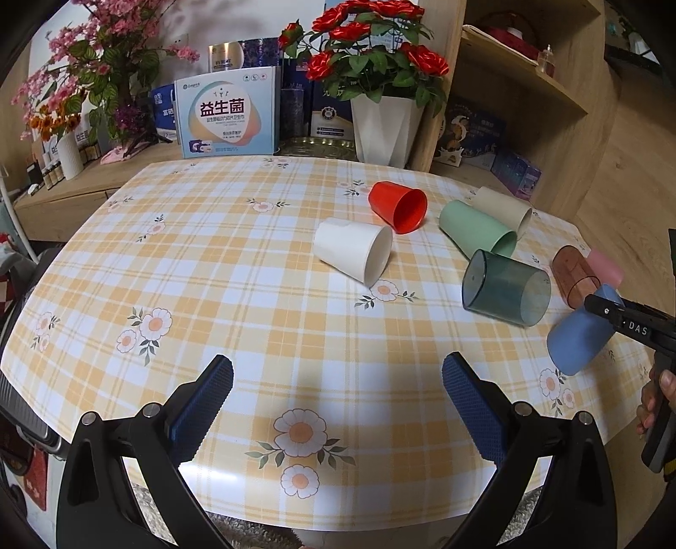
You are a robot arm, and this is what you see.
Which lies at a shorter distance from the camera: the table seen at (253, 274) or the boxed product seen at (228, 114)? The table.
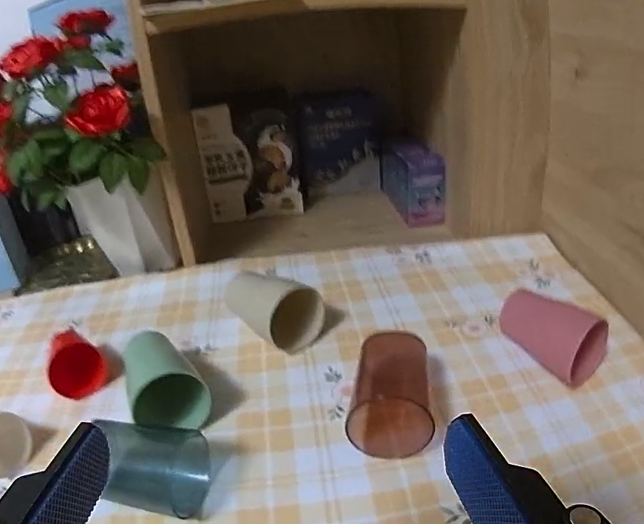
Which lies at a shorter distance from the camera: the brown cup seen at (390, 393) or point (540, 205)? The brown cup seen at (390, 393).
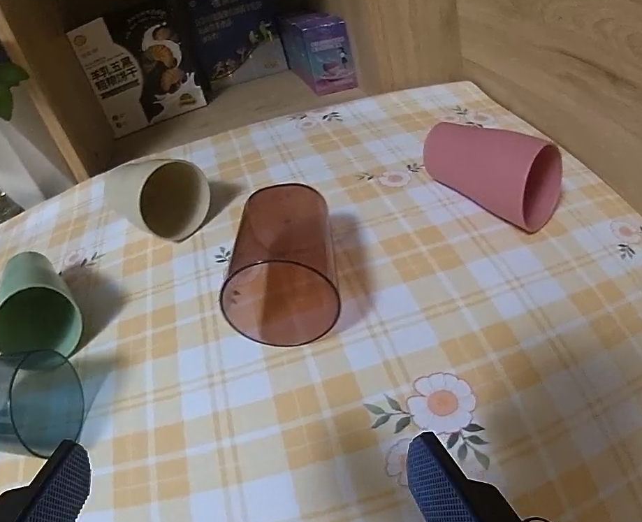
Which lies at a shorter distance from the camera: the yellow checked table seen at (322, 427) or point (494, 493)? Point (494, 493).
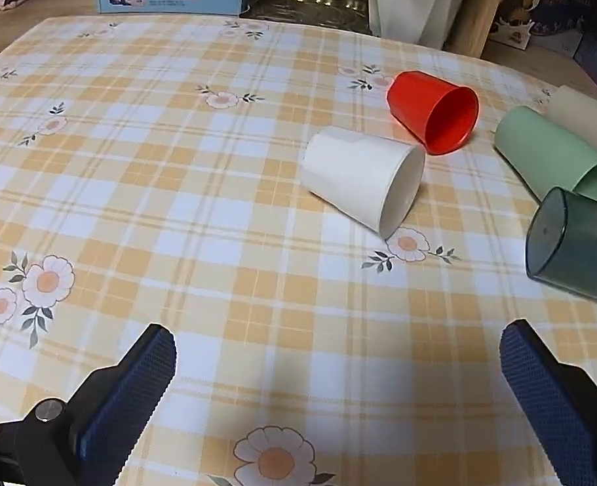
Which lies at a shorter distance from the camera: point (433, 64) or the checked tablecloth seen at (208, 200)? The checked tablecloth seen at (208, 200).
